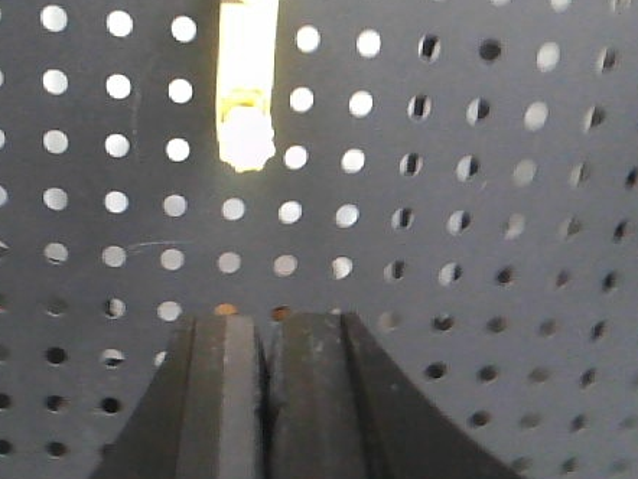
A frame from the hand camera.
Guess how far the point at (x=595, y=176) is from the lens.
Its depth is about 20.8 cm.
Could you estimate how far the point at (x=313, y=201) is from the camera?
Estimated at 20.0 cm.
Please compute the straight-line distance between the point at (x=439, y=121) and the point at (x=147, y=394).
I get 12.7 cm.
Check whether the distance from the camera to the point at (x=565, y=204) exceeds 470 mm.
nope
